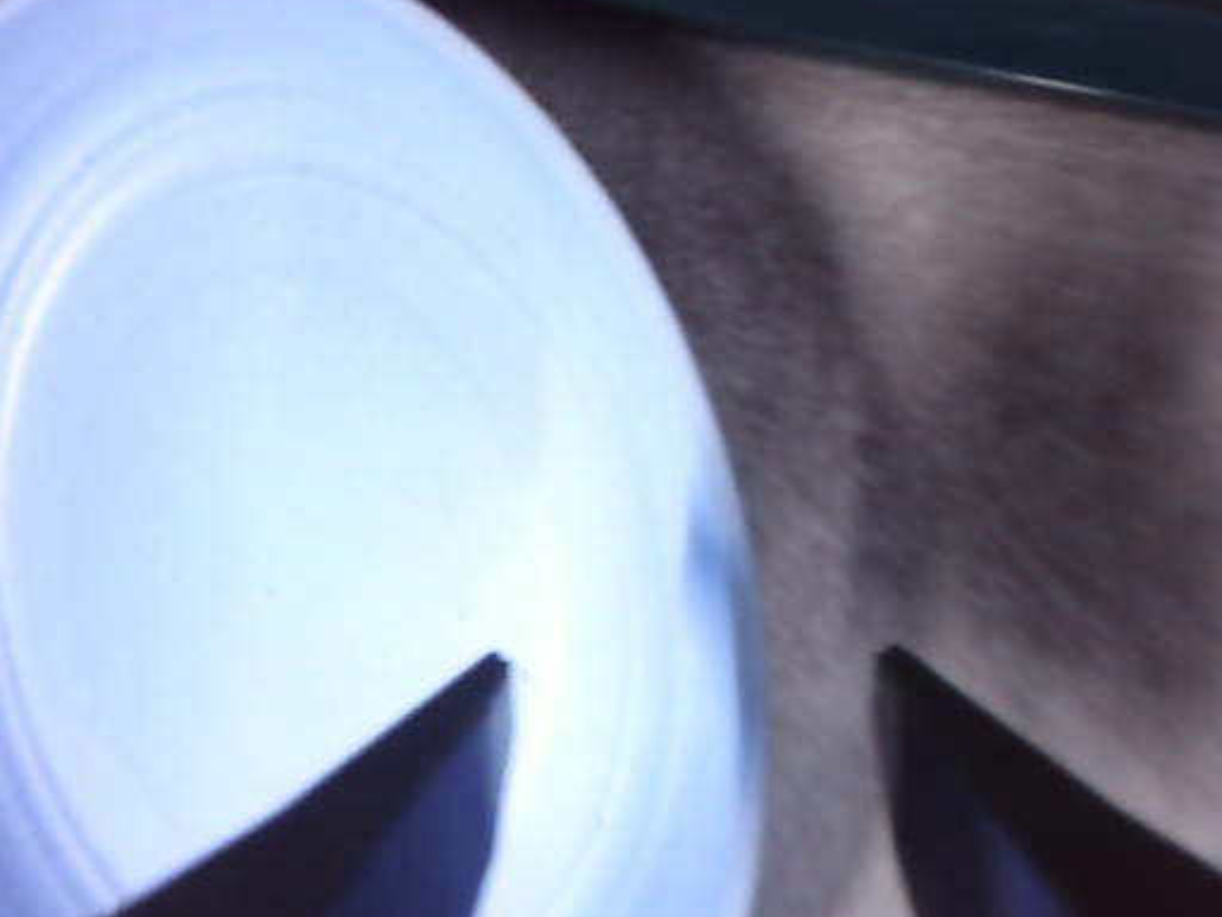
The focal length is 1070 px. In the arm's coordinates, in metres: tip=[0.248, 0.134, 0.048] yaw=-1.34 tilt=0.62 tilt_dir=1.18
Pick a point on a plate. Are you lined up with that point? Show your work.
Plate: pixel (311, 407)
Going straight down, the gripper lands at: (731, 668)
Offset right in the image ≈ -0.080 m
Offset up in the image ≈ 0.030 m
Image right, in the arm's axes = (cos(yaw), sin(yaw)) = (cos(-1.34), sin(-1.34)) = (0.229, -0.973)
Image up, in the arm's axes = (-sin(yaw), cos(yaw)) = (0.973, 0.229)
Move = offset right * image right + offset up * image up = -0.080 * (0.229, -0.973) + 0.030 * (0.973, 0.229) = (0.011, 0.085) m
Goal = tip + move = (0.248, 0.134) + (0.011, 0.085) = (0.259, 0.219) m
Distance to move = sqrt(0.011^2 + 0.085^2) = 0.086 m
Lined up (within 0.02 m)? 0.086 >= 0.02, so no
